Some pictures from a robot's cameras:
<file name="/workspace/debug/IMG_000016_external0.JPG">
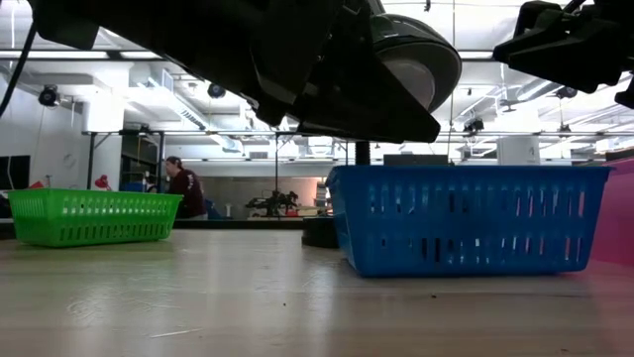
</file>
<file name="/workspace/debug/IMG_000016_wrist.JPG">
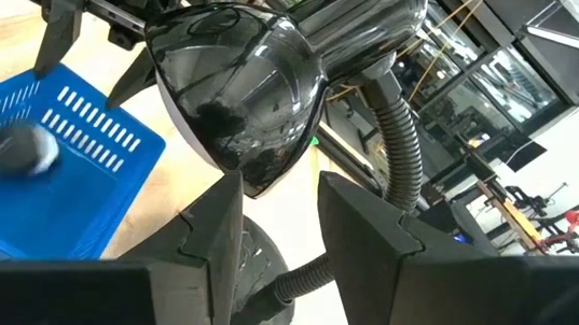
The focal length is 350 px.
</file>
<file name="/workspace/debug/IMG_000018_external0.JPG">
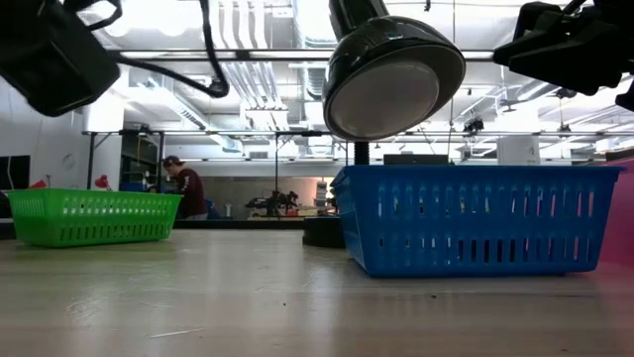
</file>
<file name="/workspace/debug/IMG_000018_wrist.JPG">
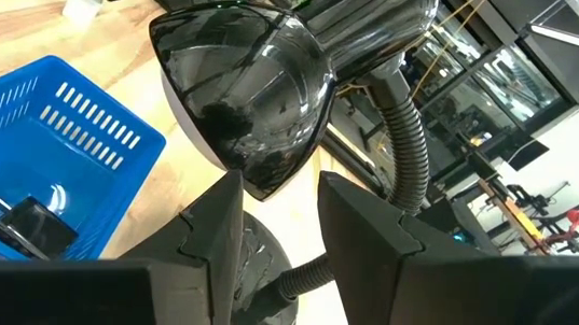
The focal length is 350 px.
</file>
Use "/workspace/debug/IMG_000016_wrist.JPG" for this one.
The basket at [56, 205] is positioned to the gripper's left.
